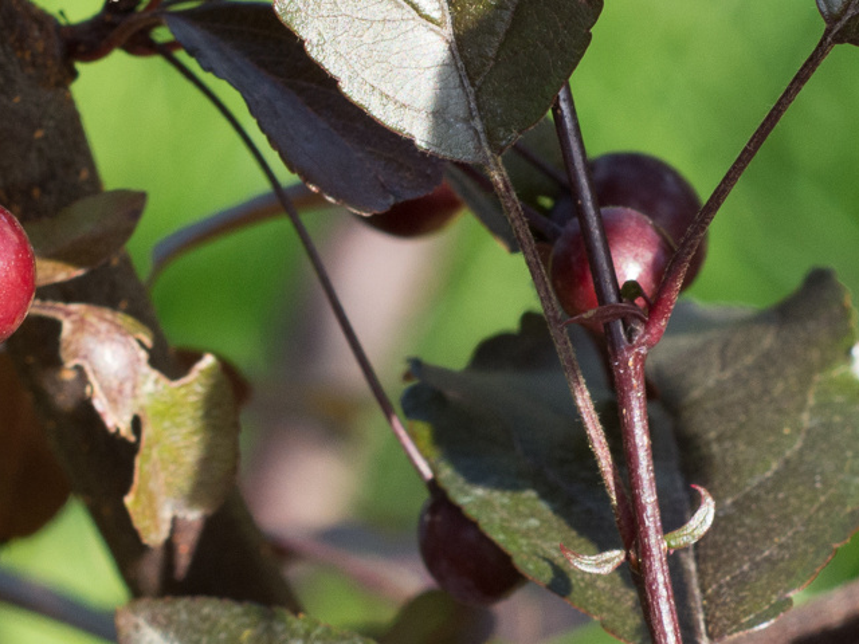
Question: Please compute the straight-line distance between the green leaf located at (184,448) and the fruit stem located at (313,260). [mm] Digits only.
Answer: 25

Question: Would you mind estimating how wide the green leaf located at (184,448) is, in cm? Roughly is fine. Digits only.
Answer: 1

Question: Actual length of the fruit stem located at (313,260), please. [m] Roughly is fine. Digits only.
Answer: 0.05

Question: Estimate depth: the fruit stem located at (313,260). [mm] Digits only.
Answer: 208

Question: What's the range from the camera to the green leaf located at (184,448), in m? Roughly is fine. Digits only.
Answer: 0.21

